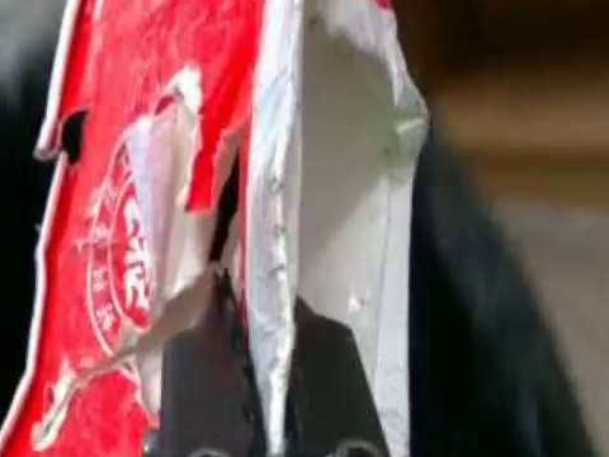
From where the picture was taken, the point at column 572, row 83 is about 78.6 centimeters away.
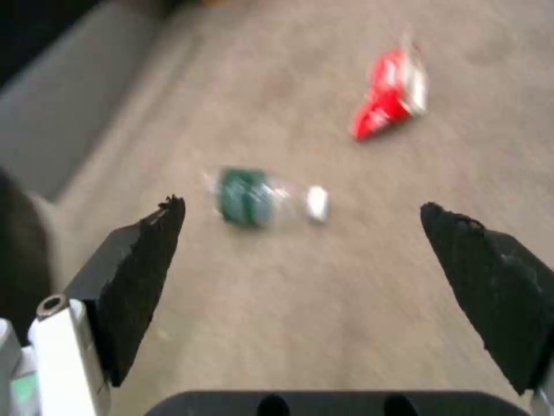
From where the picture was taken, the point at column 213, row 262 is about 40.3 centimeters away.
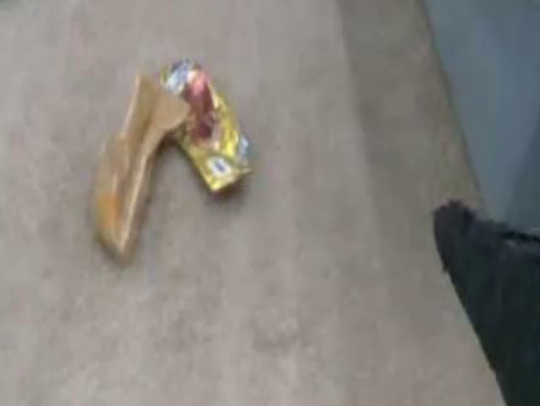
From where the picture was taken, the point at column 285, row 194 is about 66.3 centimeters away.
